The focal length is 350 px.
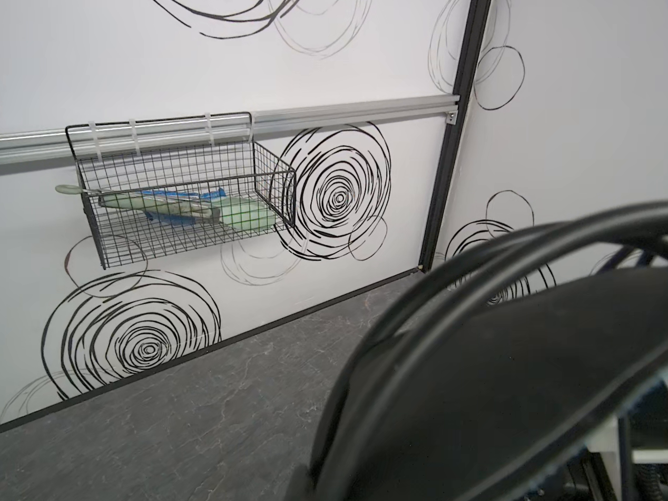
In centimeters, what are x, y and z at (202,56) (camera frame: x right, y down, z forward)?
(-20.1, -27.2, 54.9)

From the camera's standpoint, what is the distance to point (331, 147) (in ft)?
2.455

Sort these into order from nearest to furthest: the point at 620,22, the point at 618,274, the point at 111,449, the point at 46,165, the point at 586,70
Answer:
the point at 618,274, the point at 46,165, the point at 111,449, the point at 620,22, the point at 586,70

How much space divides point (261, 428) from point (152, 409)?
0.202 metres

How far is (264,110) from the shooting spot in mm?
633

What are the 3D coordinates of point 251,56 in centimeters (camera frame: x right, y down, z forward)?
(-13.4, -29.0, 58.8)

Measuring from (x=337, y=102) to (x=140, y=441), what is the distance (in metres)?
0.668

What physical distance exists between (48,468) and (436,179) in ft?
3.182

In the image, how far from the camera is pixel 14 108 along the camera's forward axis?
0.457 meters

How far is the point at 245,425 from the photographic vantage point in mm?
585

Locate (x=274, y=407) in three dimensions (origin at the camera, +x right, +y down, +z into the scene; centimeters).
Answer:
(-10.9, 26.7, 61.8)

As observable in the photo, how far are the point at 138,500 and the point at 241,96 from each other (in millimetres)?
603

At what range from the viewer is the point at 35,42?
0.445 m

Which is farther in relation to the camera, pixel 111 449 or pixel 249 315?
pixel 249 315

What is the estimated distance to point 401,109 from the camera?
0.787 m

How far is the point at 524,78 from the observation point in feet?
2.474

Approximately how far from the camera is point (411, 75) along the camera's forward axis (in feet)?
2.558

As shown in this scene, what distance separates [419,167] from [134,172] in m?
0.644

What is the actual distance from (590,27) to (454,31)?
248mm

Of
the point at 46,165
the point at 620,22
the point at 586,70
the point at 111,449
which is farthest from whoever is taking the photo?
the point at 586,70

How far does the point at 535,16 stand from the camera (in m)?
0.719

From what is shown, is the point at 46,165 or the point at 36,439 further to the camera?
the point at 36,439
